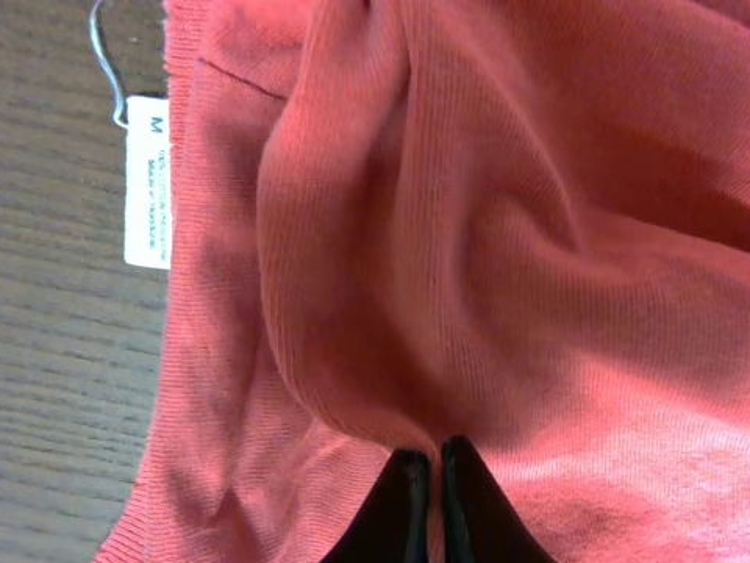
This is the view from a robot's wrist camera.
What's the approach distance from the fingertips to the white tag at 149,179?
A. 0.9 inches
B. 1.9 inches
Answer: A
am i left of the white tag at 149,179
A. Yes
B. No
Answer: B
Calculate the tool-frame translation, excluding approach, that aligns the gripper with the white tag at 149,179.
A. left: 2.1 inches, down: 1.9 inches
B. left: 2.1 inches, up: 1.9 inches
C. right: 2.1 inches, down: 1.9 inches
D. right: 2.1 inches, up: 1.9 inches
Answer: B
